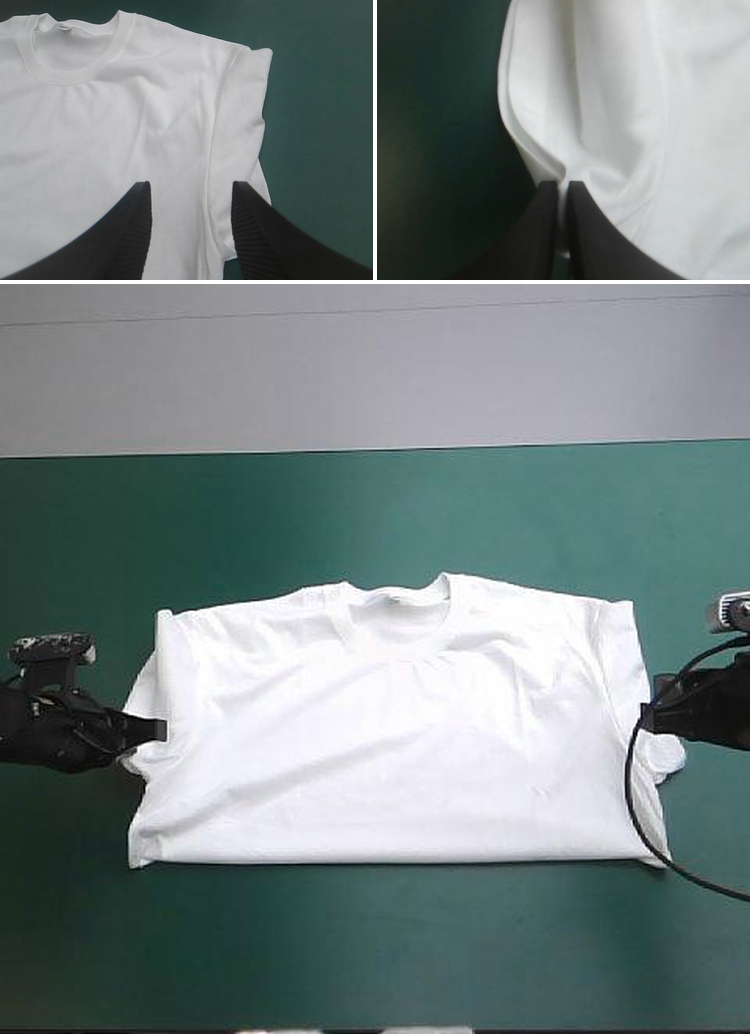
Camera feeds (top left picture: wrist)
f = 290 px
The left/right gap between the gripper fingers and the collar located at (x=75, y=73) measures 5.9 inches to the left.
Ignoring sideways offset, the collar located at (x=75, y=73) is ahead of the fingertips along the gripper's pointing direction by 11.3 inches.
